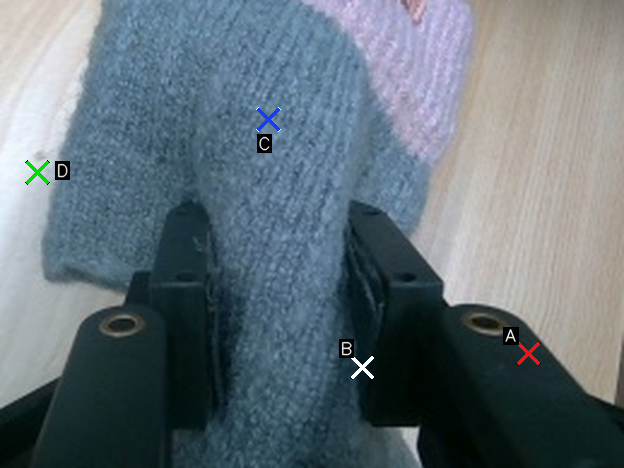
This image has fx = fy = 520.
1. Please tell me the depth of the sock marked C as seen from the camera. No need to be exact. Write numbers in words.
Ninety-six millimetres
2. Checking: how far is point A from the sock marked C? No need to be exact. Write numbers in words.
Fifty-seven millimetres
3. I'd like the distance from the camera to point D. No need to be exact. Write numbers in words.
One hundred eighty-four millimetres
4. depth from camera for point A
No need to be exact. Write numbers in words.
Seventy-three millimetres
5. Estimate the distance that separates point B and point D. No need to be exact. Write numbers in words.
One hundred fifty-three millimetres
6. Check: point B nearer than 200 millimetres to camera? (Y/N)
Y
